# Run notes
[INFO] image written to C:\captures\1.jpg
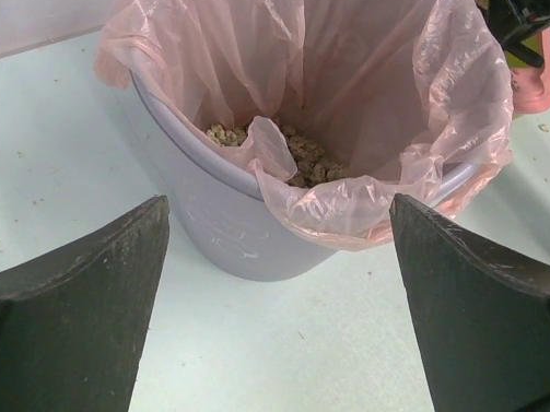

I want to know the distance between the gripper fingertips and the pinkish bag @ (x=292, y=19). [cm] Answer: 24.2 cm
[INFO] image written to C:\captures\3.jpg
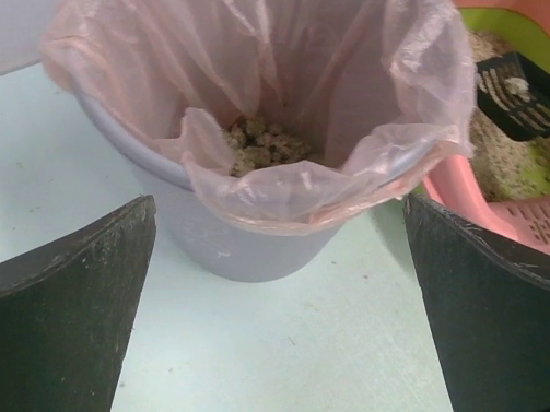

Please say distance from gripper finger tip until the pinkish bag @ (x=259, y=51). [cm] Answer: 26.7 cm
